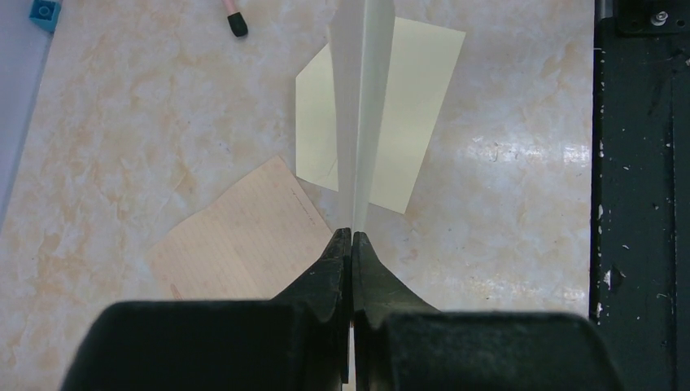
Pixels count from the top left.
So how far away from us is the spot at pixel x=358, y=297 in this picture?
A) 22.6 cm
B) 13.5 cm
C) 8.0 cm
C

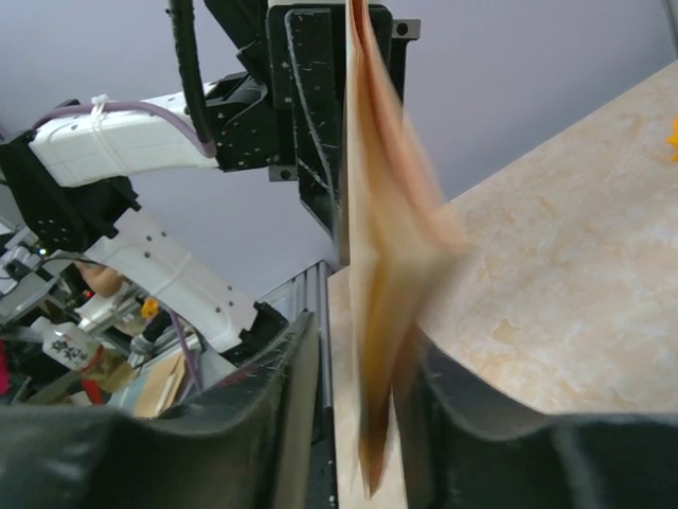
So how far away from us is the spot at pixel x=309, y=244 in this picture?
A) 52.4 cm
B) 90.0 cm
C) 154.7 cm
B

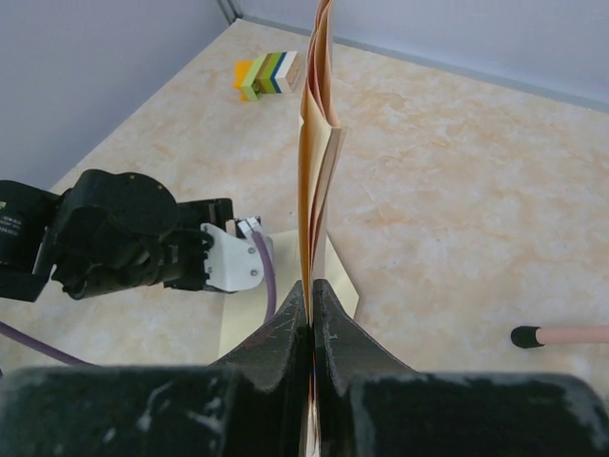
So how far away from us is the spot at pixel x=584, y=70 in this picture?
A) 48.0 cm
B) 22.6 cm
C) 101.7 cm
A

